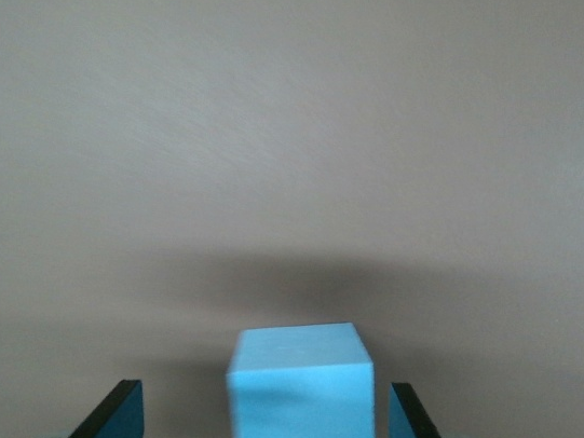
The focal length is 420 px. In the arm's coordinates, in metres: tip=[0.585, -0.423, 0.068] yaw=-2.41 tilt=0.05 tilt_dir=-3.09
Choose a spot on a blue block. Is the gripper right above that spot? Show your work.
Blue block: at (301, 401)
Going straight down, the gripper lands at: (267, 390)
Offset right in the picture ≈ 0.014 m
Offset up in the picture ≈ -0.004 m
Picture right, in the arm's axes = (cos(yaw), sin(yaw)) = (cos(-2.41), sin(-2.41)) = (-0.744, -0.668)
Picture up, in the arm's axes = (-sin(yaw), cos(yaw)) = (0.668, -0.744)
Move = offset right · picture right + offset up · picture up = 0.014 · (-0.744, -0.668) + (-0.004) · (0.668, -0.744) = (-0.013, -0.006) m
Goal = tip + move = (0.585, -0.423) + (-0.013, -0.006) = (0.572, -0.429) m
Length of the move = √((-0.013)² + (-0.006)²) = 0.014 m
Lined up (within 0.02 m)? 0.014 < 0.02, so yes
